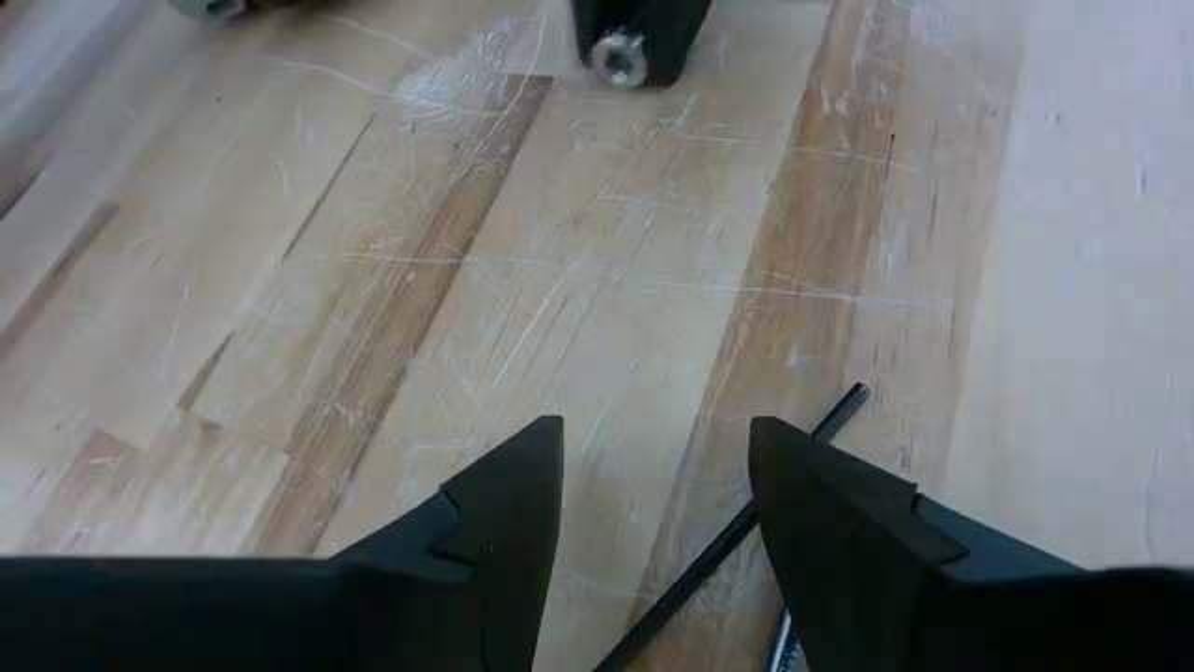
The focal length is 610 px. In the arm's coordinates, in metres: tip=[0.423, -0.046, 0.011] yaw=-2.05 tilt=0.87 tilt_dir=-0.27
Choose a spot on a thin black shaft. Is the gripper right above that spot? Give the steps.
Thin black shaft: pixel (728, 542)
Going straight down, the gripper lands at: (668, 465)
Error right in the picture ≈ 0.011 m
Error up in the picture ≈ -0.015 m
Picture right, in the arm's axes = (cos(yaw), sin(yaw)) = (cos(-2.05), sin(-2.05)) = (-0.461, -0.887)
Picture up, in the arm's axes = (-sin(yaw), cos(yaw)) = (0.887, -0.461)
Move = error right * picture right + error up * picture up = 0.011 * (-0.461, -0.887) + (-0.015) * (0.887, -0.461) = (-0.018, -0.003) m
Goal = tip + move = (0.423, -0.046) + (-0.018, -0.003) = (0.405, -0.049) m
Length of the move = sqrt((-0.018)^2 + (-0.003)^2) = 0.018 m
Lined up (within 0.02 m)? 0.018 < 0.02, so yes
